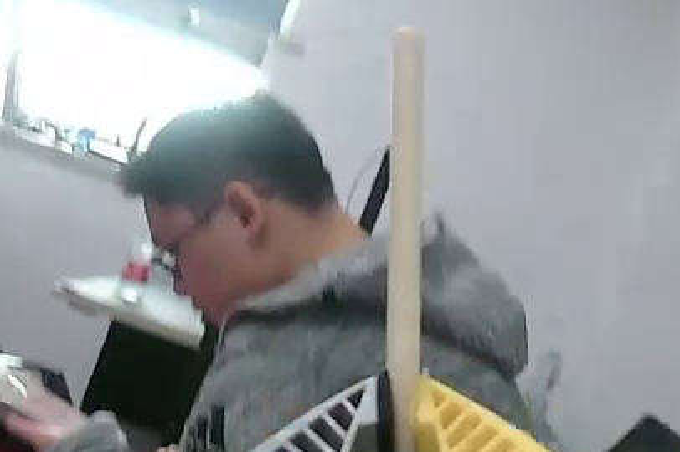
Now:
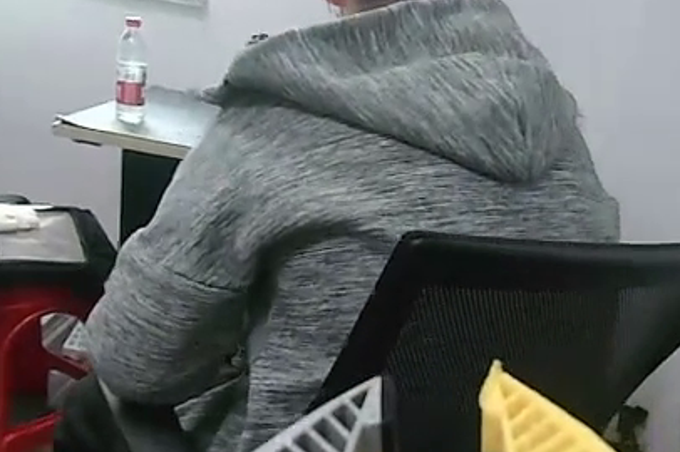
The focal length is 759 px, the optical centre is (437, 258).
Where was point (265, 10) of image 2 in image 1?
hidden
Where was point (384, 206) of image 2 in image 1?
hidden
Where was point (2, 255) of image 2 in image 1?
out of view
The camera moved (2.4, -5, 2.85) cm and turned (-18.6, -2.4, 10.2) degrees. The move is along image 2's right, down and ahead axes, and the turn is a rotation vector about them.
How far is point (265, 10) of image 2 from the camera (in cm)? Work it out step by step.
Match in image 1: hidden, so can't triangulate
Depth by eye ≈ 186.5 cm
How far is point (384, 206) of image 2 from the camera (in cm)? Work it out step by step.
Match in image 1: hidden, so can't triangulate
Depth by eye ≈ 59.1 cm
